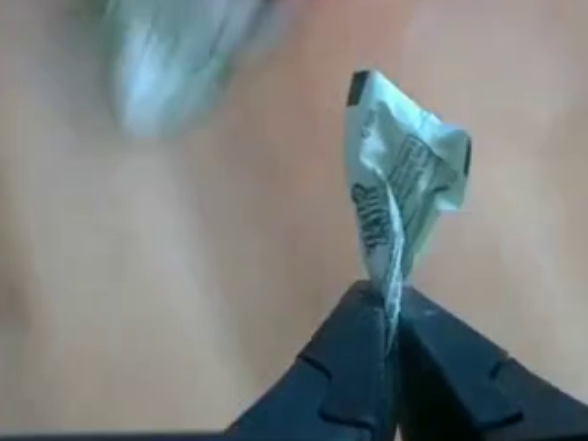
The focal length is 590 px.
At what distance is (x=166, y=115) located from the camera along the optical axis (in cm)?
18.0

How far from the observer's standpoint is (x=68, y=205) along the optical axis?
17.7 centimetres

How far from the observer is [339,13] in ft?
0.63

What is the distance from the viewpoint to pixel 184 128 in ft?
0.60

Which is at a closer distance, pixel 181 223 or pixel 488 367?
pixel 488 367

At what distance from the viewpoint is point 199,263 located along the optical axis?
174 millimetres

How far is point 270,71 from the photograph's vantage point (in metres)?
0.19

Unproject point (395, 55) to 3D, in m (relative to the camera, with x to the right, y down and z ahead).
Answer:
(0.033, -0.054, 0.189)

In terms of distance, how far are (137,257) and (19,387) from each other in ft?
0.15

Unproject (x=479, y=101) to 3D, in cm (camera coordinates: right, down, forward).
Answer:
(6.0, -3.9, 18.6)

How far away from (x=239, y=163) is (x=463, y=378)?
0.12 metres

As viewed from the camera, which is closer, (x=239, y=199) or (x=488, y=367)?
(x=488, y=367)

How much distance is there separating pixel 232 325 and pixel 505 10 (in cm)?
13.6

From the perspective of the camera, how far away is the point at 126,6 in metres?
0.19

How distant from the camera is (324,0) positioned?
0.19m

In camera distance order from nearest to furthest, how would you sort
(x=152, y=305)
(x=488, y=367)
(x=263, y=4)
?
(x=488, y=367) < (x=152, y=305) < (x=263, y=4)

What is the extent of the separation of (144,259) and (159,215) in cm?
1.3

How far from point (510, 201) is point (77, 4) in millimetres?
150

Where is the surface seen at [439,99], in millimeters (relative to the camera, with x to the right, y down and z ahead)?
(47, -39, 186)

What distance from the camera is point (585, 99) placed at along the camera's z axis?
18.6cm

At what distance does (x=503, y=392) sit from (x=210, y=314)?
115 mm

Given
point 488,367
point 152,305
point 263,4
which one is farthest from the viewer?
point 263,4

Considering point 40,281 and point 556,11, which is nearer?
point 40,281
